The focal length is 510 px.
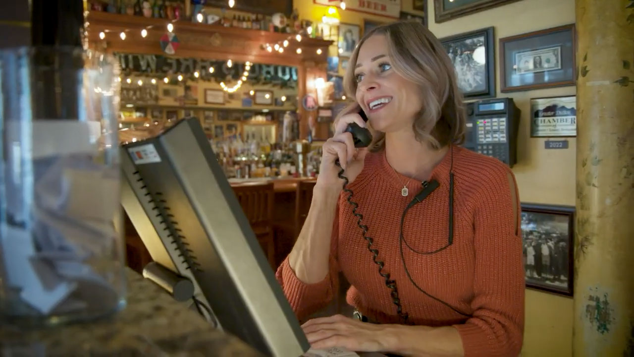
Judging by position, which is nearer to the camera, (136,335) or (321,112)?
(136,335)

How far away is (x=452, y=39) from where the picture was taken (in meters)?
2.61

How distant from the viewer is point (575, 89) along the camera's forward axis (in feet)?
7.06

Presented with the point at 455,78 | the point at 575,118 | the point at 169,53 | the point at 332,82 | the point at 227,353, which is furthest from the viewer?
the point at 332,82

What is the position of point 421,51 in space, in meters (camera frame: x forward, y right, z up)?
(1.43, 0.30, 0.36)

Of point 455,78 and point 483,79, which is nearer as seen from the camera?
point 455,78

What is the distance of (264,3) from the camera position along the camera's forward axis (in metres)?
5.97

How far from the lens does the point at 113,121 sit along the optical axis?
0.48m

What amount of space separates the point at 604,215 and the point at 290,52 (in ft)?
16.2

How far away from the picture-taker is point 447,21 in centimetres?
265

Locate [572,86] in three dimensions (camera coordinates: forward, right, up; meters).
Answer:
(2.16, 1.09, 0.39)

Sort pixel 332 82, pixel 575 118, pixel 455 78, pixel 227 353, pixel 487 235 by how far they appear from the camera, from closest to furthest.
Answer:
pixel 227 353 → pixel 487 235 → pixel 455 78 → pixel 575 118 → pixel 332 82

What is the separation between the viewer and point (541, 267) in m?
2.32

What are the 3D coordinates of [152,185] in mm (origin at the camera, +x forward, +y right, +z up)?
(552, -179, -7)

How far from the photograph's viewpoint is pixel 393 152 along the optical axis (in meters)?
1.53

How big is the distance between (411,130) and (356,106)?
0.59 ft

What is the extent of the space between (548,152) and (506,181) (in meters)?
1.06

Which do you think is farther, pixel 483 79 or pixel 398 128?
pixel 483 79

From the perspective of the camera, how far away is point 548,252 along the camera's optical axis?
2.29 metres

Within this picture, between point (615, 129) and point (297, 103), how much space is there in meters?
5.10

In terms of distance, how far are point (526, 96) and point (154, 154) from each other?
2.18 m

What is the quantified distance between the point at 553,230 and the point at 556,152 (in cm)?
35

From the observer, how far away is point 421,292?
4.26 feet
